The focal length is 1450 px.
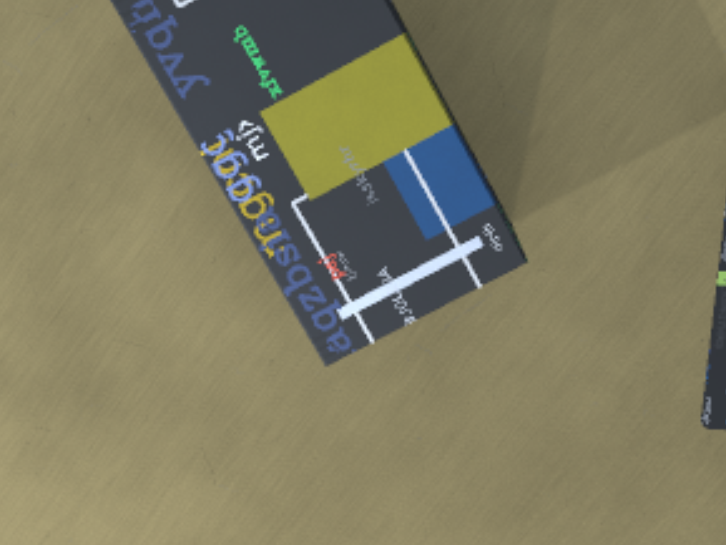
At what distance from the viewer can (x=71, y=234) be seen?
1.497 feet

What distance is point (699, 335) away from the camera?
1.537ft

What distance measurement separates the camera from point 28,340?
1.529 ft

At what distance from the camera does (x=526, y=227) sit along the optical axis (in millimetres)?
457

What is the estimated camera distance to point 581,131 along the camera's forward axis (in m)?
0.449

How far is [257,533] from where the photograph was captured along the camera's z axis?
0.487 m

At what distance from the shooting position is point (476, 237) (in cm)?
41.3

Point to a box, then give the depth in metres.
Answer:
(317,114), 0.402 metres

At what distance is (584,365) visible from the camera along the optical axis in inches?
18.55
